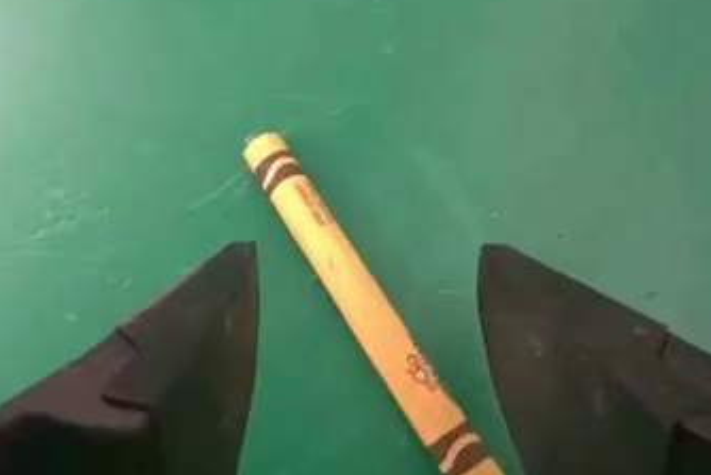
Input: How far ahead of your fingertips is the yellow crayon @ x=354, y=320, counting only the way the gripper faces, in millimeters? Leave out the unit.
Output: 11
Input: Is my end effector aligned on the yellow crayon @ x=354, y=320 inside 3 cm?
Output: yep
